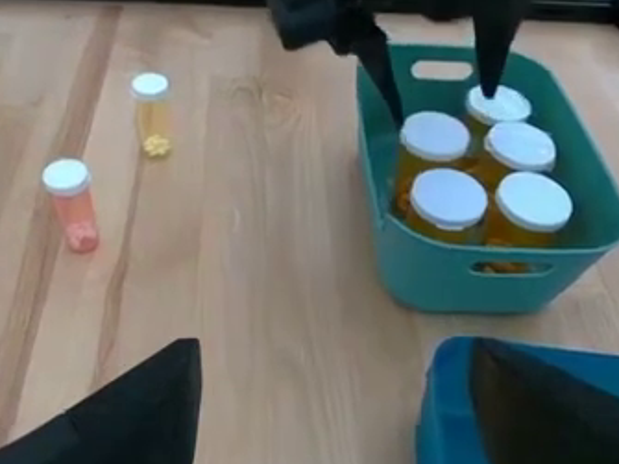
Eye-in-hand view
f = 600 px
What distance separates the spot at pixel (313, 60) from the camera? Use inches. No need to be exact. about 23 inches
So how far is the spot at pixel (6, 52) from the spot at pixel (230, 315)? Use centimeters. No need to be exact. about 36 centimeters
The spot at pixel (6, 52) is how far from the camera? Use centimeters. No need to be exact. about 54 centimeters
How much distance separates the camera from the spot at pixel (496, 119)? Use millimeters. about 424 millimeters
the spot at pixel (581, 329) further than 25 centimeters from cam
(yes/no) yes
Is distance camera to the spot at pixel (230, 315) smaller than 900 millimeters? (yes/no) yes
